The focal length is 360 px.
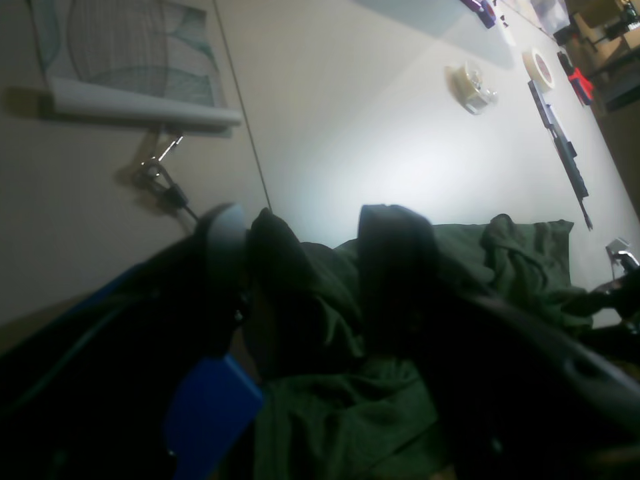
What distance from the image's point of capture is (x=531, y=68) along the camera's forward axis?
884mm

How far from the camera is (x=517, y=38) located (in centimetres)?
91.1

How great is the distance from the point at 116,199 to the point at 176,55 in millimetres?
130

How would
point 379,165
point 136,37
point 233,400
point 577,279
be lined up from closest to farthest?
1. point 233,400
2. point 136,37
3. point 379,165
4. point 577,279

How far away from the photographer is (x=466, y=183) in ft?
1.67

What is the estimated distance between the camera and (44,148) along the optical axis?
0.20 m

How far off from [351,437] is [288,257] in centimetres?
13.1

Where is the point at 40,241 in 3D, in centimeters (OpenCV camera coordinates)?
(-14.8, 0.1, 18.7)

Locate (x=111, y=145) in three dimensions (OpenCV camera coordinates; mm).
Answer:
(-131, -60, 224)

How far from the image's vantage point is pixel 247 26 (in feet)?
1.09

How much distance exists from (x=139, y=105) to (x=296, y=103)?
0.15 metres

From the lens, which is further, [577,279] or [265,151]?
[577,279]

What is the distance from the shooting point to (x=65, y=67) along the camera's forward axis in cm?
22.0

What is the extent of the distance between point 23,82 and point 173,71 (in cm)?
9.6

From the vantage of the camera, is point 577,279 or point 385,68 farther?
point 577,279

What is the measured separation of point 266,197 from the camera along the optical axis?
0.29 m

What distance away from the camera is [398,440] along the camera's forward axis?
0.27 metres

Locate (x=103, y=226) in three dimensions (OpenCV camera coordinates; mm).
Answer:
(-126, -8, 208)

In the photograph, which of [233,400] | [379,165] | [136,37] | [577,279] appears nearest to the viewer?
[233,400]

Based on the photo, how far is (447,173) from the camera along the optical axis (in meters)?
0.48

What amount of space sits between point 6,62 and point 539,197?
0.75m

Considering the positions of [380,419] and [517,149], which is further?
[517,149]

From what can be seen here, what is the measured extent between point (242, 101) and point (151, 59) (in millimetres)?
73
